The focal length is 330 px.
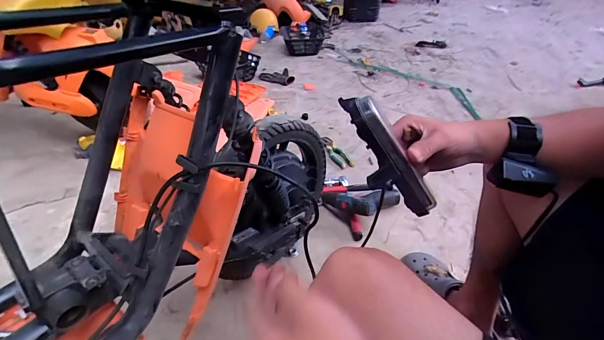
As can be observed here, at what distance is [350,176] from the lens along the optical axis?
3.520ft

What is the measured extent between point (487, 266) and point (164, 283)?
540 mm

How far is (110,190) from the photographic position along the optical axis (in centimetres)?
108.3

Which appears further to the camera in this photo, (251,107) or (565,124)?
(251,107)

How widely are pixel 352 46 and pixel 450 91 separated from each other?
3.239 ft

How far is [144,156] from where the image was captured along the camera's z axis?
496 mm

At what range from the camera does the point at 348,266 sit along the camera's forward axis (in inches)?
14.13

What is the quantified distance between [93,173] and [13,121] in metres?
1.11

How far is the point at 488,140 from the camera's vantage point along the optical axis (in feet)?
1.29

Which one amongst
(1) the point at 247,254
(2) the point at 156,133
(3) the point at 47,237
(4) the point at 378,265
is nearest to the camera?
(4) the point at 378,265

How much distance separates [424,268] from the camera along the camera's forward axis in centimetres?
75.2

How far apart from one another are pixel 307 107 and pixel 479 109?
81.4 cm

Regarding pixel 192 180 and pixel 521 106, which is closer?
pixel 192 180

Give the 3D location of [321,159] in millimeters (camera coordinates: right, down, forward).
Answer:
(48, -26, 795)

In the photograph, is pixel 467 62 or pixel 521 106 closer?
pixel 521 106

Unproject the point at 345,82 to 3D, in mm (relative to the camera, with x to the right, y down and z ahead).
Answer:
(239, -475, 1775)

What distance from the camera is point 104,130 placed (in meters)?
0.49

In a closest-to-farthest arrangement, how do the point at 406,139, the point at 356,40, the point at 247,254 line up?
the point at 406,139 < the point at 247,254 < the point at 356,40

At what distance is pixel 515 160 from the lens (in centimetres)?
39.1

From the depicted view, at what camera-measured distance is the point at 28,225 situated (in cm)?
94.6

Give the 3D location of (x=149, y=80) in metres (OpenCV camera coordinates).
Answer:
(-0.233, -0.137, 0.497)

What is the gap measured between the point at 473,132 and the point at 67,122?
58.87 inches

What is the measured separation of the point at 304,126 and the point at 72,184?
33.18 inches
